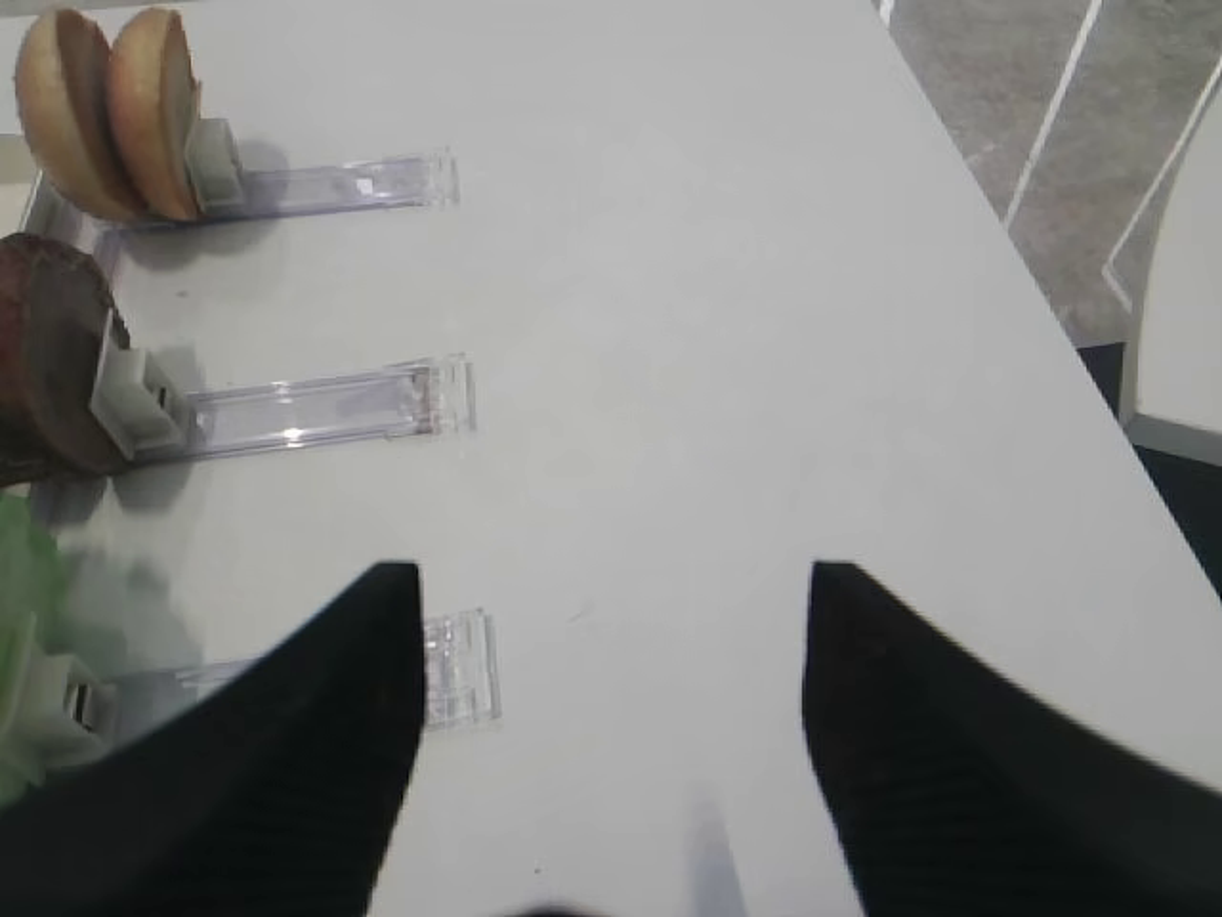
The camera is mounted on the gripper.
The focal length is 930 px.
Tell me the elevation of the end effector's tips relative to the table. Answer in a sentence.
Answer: The tool tip's height over the table is 202 mm.
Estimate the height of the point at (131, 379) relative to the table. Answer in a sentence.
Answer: The point at (131, 379) is 43 mm above the table.
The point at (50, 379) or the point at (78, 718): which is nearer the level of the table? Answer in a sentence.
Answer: The one that's lower is the point at (78, 718).
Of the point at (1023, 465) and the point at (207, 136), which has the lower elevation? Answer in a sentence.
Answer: The one that's lower is the point at (1023, 465).
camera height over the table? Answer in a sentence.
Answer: The camera is 315 mm above the table.
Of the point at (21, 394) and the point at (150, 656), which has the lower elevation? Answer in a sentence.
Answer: The one that's lower is the point at (150, 656).
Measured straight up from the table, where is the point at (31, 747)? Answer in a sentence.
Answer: Measured up from the table, the point at (31, 747) is at 31 mm.
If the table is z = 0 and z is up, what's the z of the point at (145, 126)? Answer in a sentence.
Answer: Measured up from the table, the point at (145, 126) is at 70 mm.
